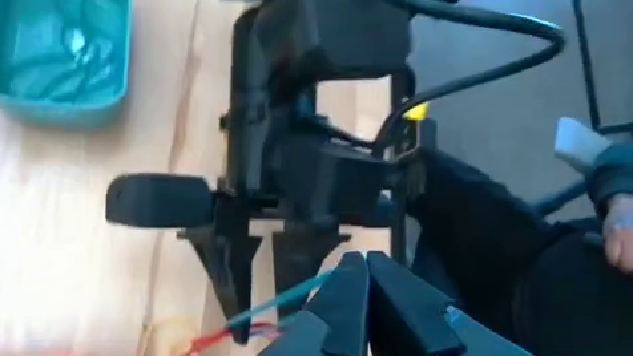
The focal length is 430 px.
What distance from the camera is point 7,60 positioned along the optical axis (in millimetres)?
355

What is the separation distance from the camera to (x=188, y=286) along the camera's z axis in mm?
362

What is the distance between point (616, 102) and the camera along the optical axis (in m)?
2.262

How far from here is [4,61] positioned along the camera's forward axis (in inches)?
13.88

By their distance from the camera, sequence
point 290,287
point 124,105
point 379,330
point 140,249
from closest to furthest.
point 379,330 → point 290,287 → point 140,249 → point 124,105

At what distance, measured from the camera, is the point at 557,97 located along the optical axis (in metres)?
2.070

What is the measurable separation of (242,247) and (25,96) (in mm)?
245

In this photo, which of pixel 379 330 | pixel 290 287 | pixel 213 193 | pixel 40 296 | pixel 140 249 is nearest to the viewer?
pixel 379 330

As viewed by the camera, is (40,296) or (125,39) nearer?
(40,296)

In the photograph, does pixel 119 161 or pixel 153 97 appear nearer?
pixel 119 161

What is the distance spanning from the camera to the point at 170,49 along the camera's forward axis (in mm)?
426

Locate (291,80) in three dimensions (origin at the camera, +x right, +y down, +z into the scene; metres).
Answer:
(-0.013, -0.052, 0.233)

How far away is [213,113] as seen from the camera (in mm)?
423

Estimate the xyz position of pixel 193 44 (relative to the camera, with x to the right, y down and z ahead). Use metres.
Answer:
(-0.123, -0.133, 0.439)

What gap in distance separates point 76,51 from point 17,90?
0.060 m

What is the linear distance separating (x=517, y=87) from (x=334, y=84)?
1.748 m

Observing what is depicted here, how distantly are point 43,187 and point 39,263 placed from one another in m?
0.060

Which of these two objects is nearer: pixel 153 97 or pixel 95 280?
pixel 95 280

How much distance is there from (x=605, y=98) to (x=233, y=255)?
8.420 feet

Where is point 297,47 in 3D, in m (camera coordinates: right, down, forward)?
(-0.009, -0.062, 0.209)

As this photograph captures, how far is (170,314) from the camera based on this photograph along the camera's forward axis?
1.146 ft

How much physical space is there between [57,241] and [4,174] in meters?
0.065

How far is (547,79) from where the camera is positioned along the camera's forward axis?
6.835 ft
